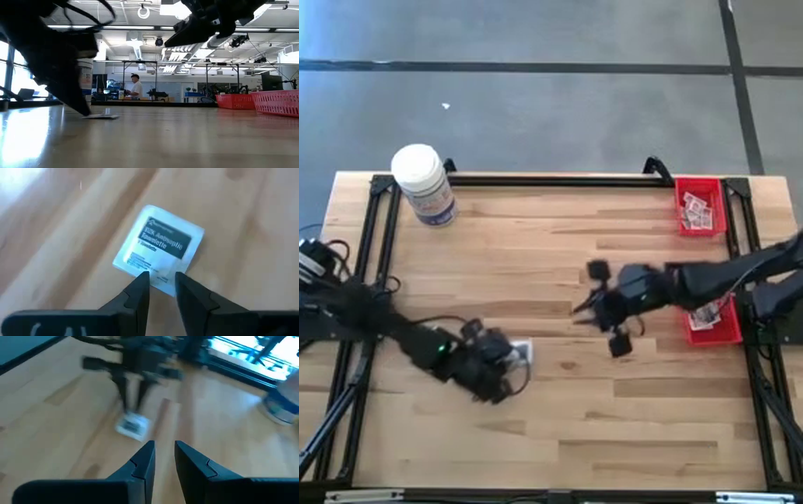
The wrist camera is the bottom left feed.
Q: For alignment with the packet at (x=132, y=426), is a left correction of the hand required?
A: yes
Q: If the gripper were to line up with the jar at (x=283, y=406), would it shift left or right?
A: right
Q: After a 600 mm push forward along its pointing axis, is the end effector still shy of the jar at (x=283, y=406)?
A: no
Q: Estimate depth: the packet at (x=132, y=426). (Unit: millimetres) No need to be exact. Leave out the unit.
A: 295
